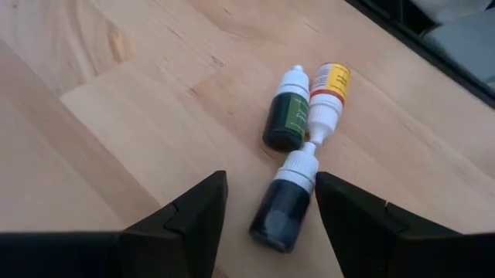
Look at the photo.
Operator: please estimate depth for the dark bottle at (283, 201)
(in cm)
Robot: 10.1
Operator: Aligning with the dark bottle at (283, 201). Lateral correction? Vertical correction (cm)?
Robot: 0.4 to the right, then 0.2 down
